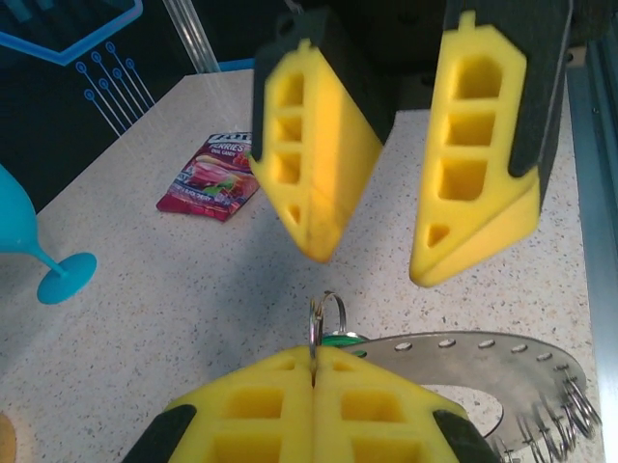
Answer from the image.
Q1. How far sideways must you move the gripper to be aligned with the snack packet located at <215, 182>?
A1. left by 12.3 cm

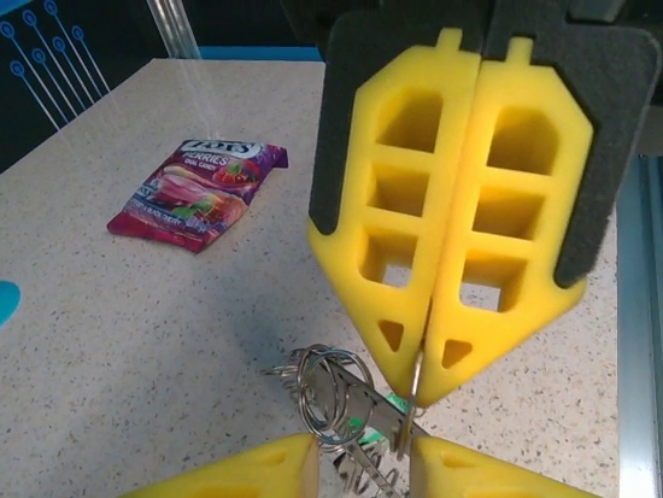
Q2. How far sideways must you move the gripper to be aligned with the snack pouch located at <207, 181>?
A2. left by 15.8 cm

